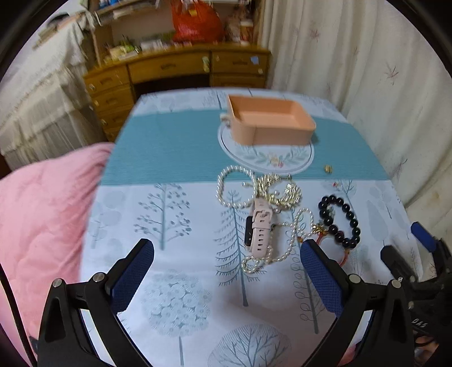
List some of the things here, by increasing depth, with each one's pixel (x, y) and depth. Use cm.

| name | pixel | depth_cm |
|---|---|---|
| black bead bracelet | [347, 243] | 19.7 |
| white pearl bracelet | [220, 189] | 26.1 |
| orange plastic tray | [254, 120] | 37.2 |
| wooden desk | [110, 87] | 76.9 |

